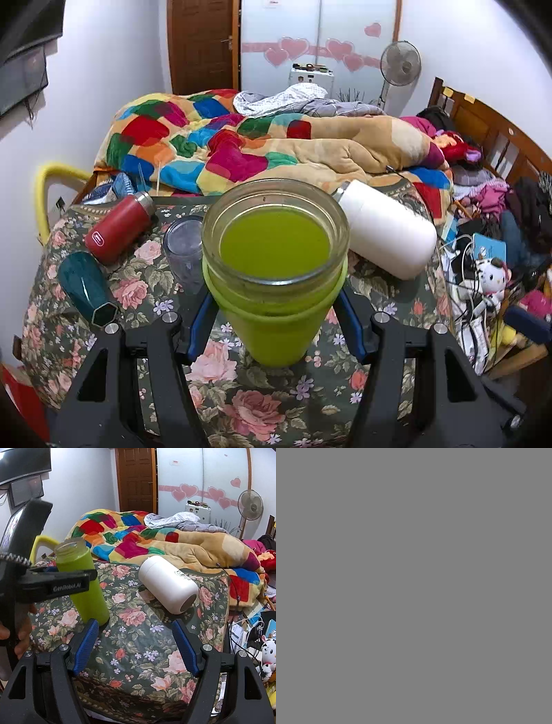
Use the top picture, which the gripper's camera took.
the white bottle at (386, 227) camera depth = 217 mm
the patchwork quilt at (224, 145) / the lime-green cup at (276, 261) distance = 550 mm
distance camera to the red flask at (117, 229) = 241 mm
